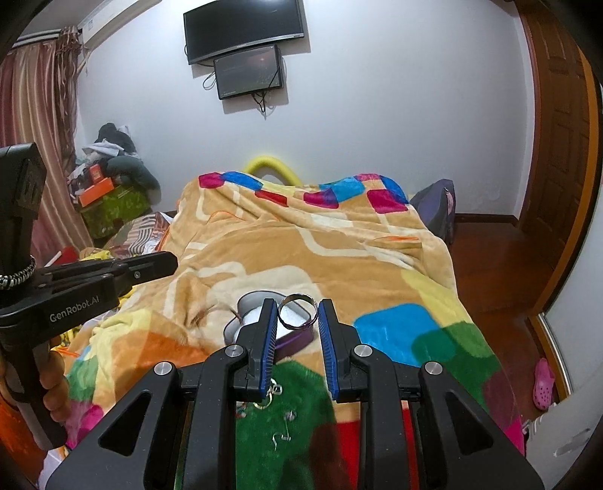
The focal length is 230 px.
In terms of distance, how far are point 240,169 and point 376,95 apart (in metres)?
0.989

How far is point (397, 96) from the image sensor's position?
106.3 cm

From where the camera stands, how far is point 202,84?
113.2cm

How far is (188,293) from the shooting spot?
34.6 centimetres

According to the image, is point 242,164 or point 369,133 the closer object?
point 369,133

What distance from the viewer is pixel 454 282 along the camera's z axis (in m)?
0.427

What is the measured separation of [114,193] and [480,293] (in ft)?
7.694

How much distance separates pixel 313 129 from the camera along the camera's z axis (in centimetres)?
126.9

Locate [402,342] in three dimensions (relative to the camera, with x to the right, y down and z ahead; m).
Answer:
(0.124, 0.106, 0.230)

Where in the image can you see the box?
[260,302]

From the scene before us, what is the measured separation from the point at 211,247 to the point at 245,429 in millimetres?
343

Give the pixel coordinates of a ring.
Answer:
(297, 312)

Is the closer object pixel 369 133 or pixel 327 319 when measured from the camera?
pixel 327 319

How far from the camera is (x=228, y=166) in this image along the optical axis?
145.4 cm

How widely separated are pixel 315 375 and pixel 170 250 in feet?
1.799

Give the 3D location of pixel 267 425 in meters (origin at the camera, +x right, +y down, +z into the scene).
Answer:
(-0.025, 0.164, 0.170)

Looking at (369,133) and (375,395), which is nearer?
(375,395)

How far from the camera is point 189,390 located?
62 millimetres

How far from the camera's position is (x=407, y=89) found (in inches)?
40.22
